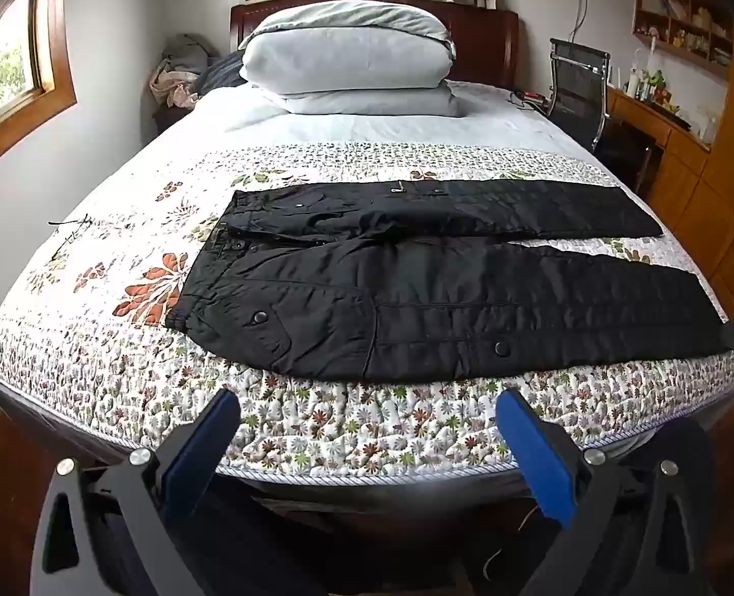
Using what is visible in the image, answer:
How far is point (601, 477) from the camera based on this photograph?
0.173ft

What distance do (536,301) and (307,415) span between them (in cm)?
31.9

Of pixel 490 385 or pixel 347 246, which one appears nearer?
pixel 490 385

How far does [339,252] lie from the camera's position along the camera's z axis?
425mm

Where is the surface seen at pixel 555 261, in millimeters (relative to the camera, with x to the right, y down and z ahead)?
(296, -59, 425)

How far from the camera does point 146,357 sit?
12.25 inches

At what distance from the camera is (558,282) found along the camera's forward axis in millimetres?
398

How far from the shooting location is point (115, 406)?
273 mm

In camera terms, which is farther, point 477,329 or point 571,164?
point 571,164

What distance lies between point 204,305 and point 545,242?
1.781ft

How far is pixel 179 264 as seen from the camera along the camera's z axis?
0.43 m

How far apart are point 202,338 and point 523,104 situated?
183.8 centimetres

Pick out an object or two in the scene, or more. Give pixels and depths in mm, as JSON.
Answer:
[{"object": "bed", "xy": [346, 430], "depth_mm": 291}, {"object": "flowered quilt", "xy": [128, 257], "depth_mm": 440}]

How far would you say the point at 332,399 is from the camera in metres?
0.30

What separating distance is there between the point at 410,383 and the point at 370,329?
73mm

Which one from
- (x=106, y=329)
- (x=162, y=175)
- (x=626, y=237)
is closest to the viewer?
(x=106, y=329)

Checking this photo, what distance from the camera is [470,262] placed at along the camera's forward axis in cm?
42.5

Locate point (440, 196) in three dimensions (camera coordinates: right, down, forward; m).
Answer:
(0.139, -0.192, 0.559)
